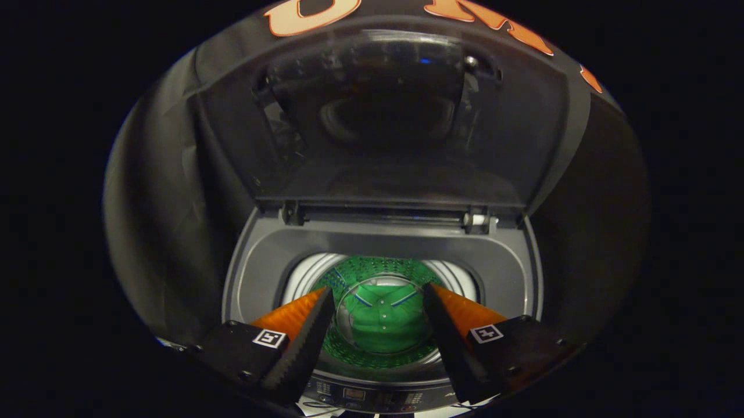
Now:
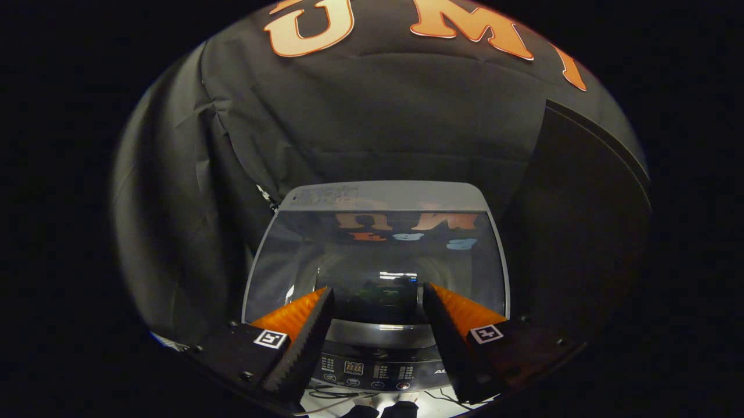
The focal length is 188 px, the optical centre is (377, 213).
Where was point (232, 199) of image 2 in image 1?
[220, 188]
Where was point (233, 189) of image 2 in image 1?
[222, 177]
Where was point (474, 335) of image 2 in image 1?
on the gripper
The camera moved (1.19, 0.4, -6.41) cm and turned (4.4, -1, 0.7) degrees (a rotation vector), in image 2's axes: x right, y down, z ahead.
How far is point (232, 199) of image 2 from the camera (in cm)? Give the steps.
Same point in image 1: (220, 188)
Lens distortion: too large to triangulate
Depth ≈ 55.5 cm
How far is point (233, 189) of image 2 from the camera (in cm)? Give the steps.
Same point in image 1: (222, 177)
Lens distortion: too large to triangulate
Depth ≈ 54.9 cm
